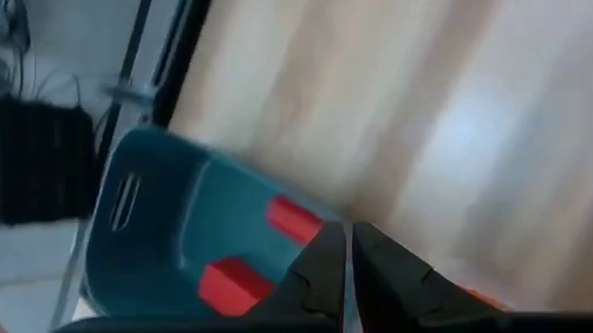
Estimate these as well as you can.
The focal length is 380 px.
I'd like to know the distance between the point at (360, 143) and the teal bin seen at (152, 236).
[A] 8 in [B] 11 in
[A]
Figure out whether the point at (377, 143) or the point at (170, 24) is nearer the camera.
[A] the point at (170, 24) [B] the point at (377, 143)
[B]
Give me the depth of the point at (438, 67).
[A] 18 in [B] 10 in [C] 3 in [D] 5 in
[B]
What's the length of the vector from the point at (64, 115) to the point at (112, 203)?
[A] 40 in [B] 67 in [C] 113 in
[B]
Would you say the teal bin seen at (152, 236) lies more than 10 in from where the camera is?
[A] No [B] Yes
[B]
depth check: the point at (112, 203) vs the point at (64, 115), which is farther
[A] the point at (112, 203) [B] the point at (64, 115)
[B]
